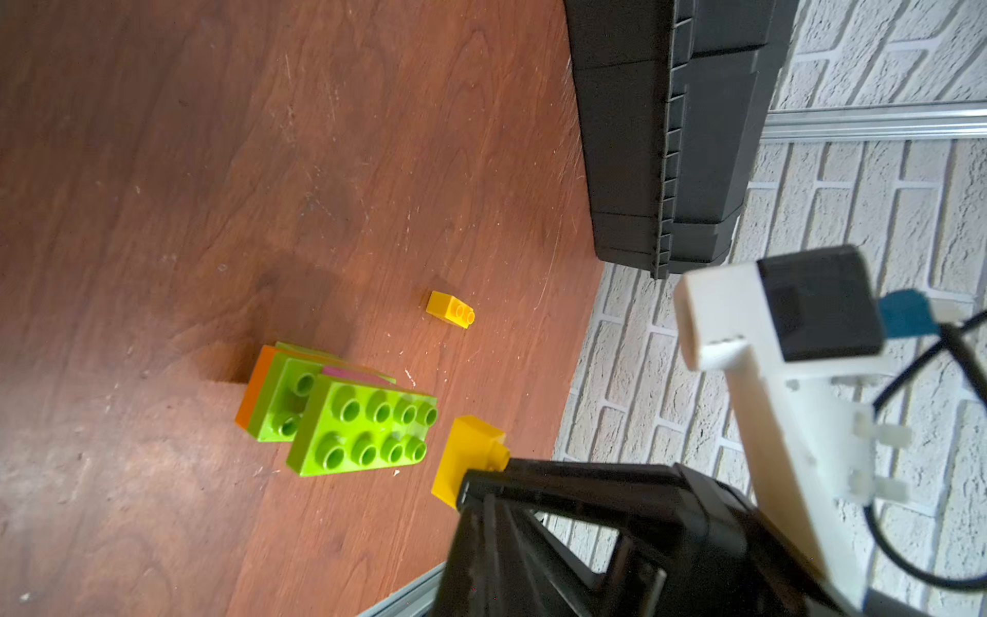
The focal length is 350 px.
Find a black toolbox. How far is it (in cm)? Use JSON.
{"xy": [676, 67], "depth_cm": 30.8}
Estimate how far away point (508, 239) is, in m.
0.330
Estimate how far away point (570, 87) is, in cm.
37.1
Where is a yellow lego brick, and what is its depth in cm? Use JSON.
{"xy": [447, 307], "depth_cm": 24.7}
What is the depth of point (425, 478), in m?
0.298
